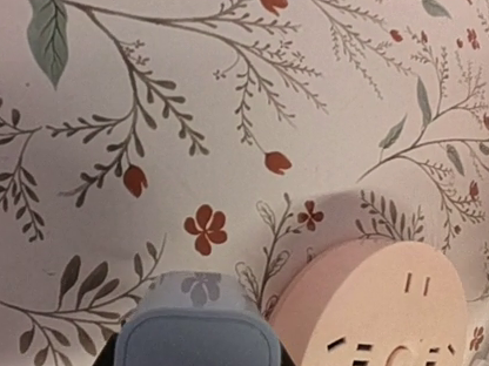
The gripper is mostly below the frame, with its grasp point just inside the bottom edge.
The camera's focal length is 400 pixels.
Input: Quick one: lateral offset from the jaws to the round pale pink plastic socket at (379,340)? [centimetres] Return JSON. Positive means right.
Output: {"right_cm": 6.9}
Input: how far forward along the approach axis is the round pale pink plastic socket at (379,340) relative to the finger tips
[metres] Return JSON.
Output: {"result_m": 0.020}
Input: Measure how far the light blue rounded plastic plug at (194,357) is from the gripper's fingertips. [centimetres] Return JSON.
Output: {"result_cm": 4.0}
